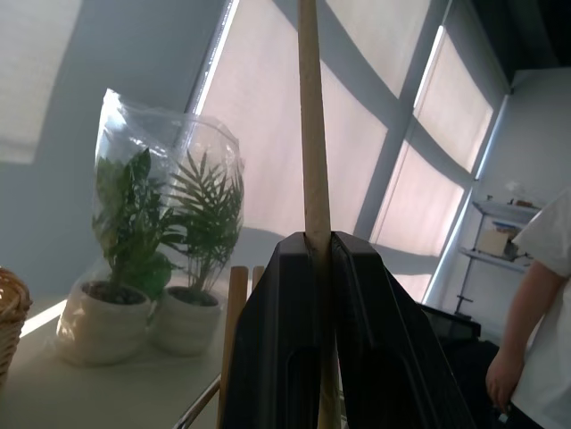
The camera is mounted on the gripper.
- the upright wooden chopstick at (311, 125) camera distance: 9.9 centimeters.
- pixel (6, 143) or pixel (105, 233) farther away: Pixel (6, 143).
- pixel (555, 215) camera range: 86.7 centimeters.
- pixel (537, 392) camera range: 84.6 centimeters.
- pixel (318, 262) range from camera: 8.9 centimeters.
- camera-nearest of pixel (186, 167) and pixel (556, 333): Pixel (186, 167).
